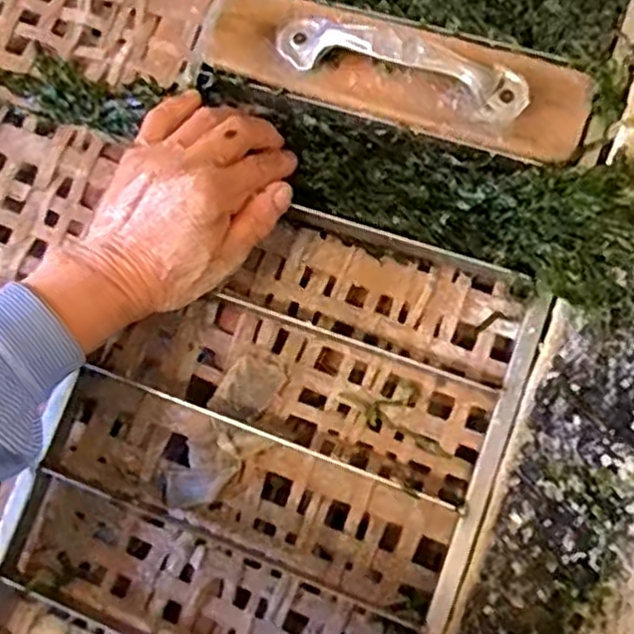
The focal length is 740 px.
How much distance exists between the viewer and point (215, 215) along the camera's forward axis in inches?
15.03

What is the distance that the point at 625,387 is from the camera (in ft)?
1.19

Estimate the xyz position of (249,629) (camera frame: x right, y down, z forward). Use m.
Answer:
(-0.037, 0.173, 0.402)

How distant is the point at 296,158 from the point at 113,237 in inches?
4.91

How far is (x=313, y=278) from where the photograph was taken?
437 millimetres

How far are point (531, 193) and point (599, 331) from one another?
84mm

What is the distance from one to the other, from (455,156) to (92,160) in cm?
22.6

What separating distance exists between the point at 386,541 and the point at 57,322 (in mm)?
210

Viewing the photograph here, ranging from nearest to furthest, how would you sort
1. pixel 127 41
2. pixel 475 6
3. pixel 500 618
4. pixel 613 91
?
pixel 500 618
pixel 613 91
pixel 475 6
pixel 127 41

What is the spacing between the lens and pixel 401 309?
1.403 ft

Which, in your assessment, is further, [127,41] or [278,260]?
[127,41]

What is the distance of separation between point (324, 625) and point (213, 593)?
2.54 inches

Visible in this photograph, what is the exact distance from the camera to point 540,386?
0.37 meters

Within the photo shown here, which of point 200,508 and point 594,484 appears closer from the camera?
point 594,484

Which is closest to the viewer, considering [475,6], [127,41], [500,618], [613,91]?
[500,618]

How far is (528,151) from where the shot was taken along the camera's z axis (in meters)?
0.40

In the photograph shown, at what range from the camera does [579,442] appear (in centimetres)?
36.1

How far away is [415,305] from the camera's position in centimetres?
42.5

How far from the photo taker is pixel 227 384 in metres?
0.42

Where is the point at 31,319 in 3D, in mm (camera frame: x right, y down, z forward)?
(-139, 1, 356)

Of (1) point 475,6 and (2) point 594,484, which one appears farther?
(1) point 475,6

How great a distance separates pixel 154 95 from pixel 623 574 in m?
0.36

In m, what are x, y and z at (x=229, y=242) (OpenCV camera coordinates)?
(-0.047, -0.040, 0.396)
